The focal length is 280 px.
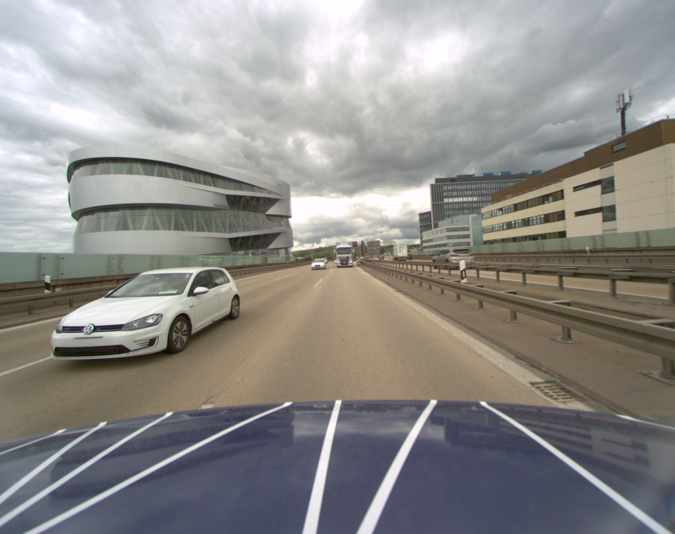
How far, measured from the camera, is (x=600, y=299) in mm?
6214

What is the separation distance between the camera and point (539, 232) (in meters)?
64.3

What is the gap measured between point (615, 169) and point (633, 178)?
3.03m

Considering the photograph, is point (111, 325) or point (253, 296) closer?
point (111, 325)

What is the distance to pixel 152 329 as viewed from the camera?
4582mm

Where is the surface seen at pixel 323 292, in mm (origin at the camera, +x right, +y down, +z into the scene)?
(-691, 1202, 13582)

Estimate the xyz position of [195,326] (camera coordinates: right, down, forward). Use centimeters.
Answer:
(-274, 113, 546)

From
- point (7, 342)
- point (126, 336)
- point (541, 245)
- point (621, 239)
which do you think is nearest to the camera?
point (126, 336)

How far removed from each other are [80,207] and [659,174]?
110m

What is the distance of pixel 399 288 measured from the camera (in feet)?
40.6

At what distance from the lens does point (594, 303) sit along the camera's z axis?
18.9ft

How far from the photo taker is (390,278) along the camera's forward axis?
16.8 meters

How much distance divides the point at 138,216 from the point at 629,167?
317 ft

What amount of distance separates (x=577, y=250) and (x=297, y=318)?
1013 inches

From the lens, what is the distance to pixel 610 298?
6.12 meters

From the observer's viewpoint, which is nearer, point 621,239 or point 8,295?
point 8,295

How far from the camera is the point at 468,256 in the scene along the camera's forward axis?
1828cm

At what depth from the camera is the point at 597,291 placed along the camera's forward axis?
25.7 feet

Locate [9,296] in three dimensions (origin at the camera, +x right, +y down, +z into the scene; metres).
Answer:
(-10.69, 0.95, 9.24)

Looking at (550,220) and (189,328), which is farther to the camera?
(550,220)

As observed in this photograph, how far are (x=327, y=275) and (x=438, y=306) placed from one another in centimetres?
1719

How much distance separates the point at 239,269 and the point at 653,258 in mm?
32338

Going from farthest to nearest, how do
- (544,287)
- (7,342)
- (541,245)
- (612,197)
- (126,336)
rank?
(612,197), (541,245), (544,287), (7,342), (126,336)
